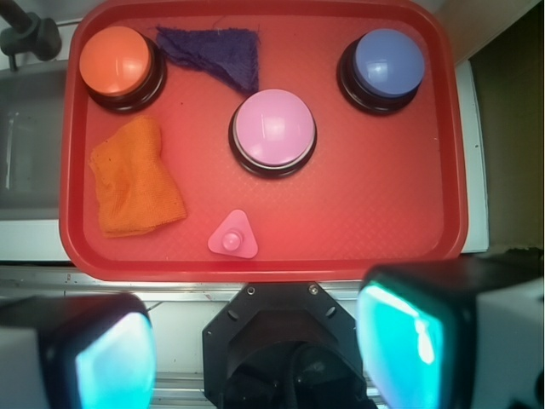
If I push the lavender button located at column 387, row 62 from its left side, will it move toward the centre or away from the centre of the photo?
Away from the centre
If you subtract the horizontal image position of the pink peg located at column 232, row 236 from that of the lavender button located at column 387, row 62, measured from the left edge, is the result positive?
Yes
